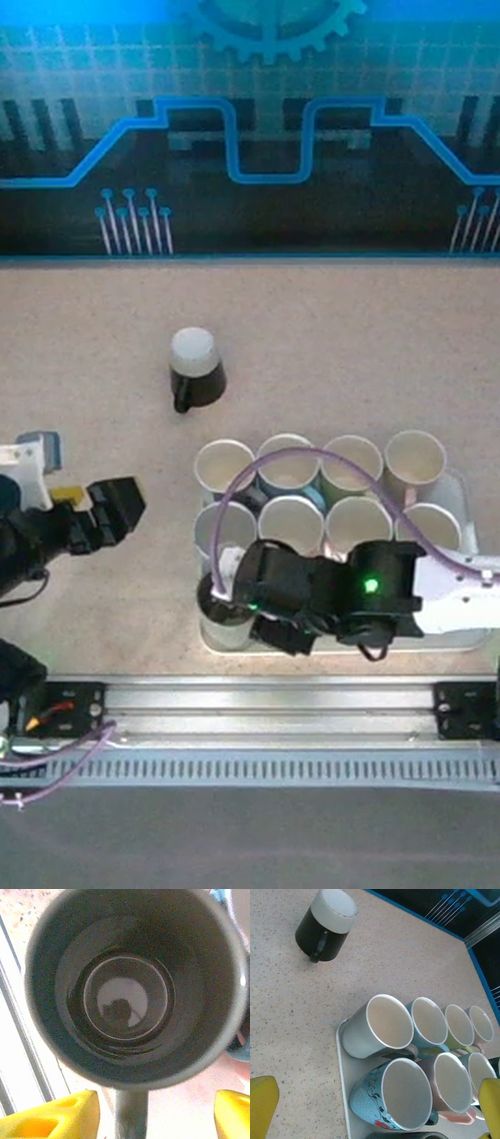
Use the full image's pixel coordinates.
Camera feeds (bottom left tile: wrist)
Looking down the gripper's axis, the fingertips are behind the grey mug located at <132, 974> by 11.8 centimeters.
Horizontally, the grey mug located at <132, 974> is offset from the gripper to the left.
